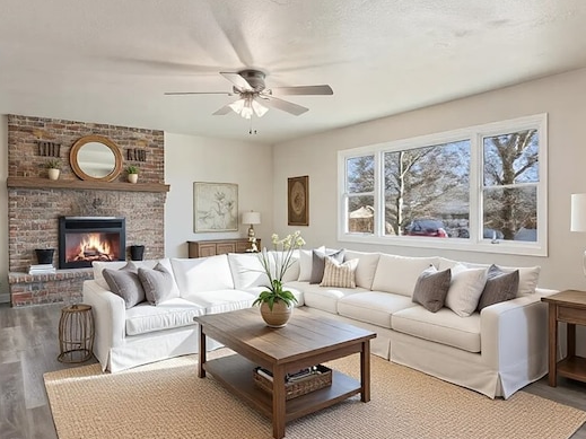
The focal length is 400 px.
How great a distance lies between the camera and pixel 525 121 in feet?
14.4

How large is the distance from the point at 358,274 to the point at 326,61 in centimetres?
235

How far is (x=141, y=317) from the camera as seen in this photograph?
342cm

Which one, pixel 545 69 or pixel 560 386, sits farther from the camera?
pixel 545 69

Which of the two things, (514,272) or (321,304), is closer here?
(514,272)

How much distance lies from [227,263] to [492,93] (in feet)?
11.8

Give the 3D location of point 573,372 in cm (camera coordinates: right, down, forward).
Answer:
(213, 117, 314)

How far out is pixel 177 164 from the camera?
728 cm

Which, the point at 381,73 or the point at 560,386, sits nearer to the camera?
the point at 560,386

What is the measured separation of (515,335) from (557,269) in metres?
1.48

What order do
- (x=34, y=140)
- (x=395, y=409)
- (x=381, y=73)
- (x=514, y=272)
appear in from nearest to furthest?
(x=395, y=409), (x=514, y=272), (x=381, y=73), (x=34, y=140)

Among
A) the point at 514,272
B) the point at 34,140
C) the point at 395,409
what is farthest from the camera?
the point at 34,140

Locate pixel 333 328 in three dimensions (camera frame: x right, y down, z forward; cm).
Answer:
(30, 81, 299)

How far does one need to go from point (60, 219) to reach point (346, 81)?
468 cm

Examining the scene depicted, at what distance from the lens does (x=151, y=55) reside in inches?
139

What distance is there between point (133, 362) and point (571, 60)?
4715mm

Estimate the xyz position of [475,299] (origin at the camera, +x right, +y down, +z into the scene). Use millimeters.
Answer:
(1526, 671, 3419)

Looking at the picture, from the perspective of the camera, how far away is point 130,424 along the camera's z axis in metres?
2.50

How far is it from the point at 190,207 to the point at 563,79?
579cm

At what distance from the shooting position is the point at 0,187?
576 centimetres

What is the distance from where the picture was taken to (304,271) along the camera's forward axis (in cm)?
502

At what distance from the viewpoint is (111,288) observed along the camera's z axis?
364 centimetres

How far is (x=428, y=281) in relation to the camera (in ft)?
12.0
